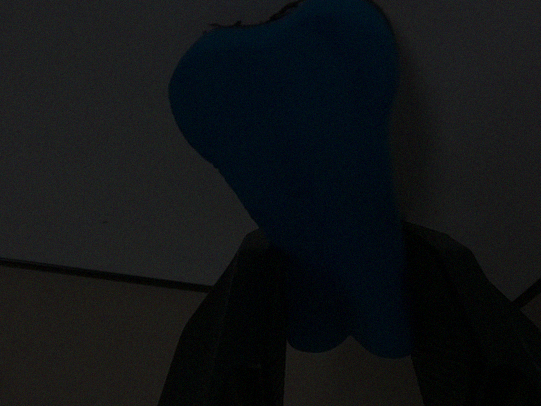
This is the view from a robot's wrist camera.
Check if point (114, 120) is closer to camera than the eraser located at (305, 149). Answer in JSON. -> {"result": false}
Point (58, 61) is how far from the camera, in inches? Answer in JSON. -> {"result_in": 3.3}
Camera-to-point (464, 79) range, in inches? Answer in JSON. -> {"result_in": 2.9}
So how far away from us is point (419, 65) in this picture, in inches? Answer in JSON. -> {"result_in": 2.9}
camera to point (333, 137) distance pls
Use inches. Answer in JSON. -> {"result_in": 2.7}
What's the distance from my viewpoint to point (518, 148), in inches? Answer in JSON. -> {"result_in": 3.2}
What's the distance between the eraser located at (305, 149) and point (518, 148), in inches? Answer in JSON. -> {"result_in": 1.8}
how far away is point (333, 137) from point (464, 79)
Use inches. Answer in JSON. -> {"result_in": 1.1}
